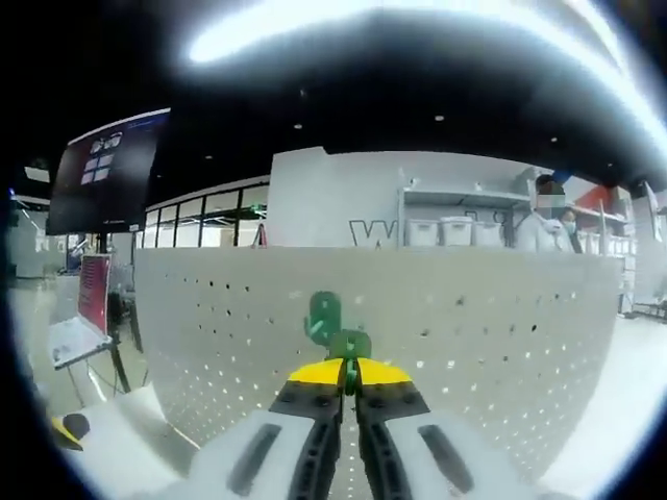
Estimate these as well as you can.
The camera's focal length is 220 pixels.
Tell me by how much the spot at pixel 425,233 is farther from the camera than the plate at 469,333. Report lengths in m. approx. 1.83 meters
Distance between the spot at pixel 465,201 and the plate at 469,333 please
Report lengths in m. approx. 2.46 meters
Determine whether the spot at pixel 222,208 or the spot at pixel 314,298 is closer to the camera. the spot at pixel 314,298
